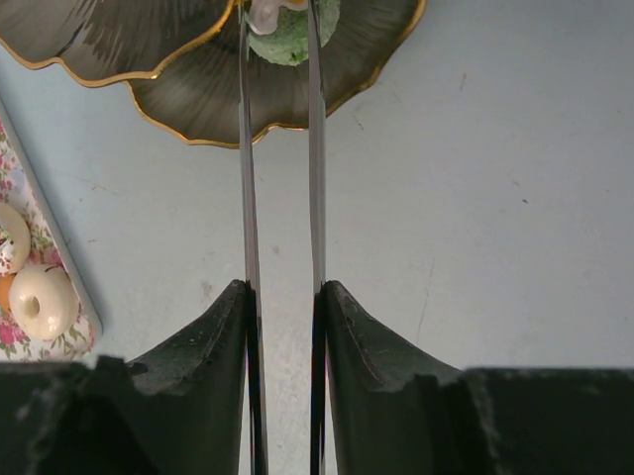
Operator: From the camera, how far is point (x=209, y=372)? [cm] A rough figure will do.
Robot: Roughly 7 cm
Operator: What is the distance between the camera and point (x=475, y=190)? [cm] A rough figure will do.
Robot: Roughly 27 cm
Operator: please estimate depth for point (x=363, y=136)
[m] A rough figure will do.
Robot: Roughly 0.28 m
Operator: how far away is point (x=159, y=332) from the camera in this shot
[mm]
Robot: Roughly 361 mm
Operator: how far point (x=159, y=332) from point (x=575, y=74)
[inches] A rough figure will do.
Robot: Roughly 14 in
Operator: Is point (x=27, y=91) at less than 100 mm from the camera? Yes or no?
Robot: No
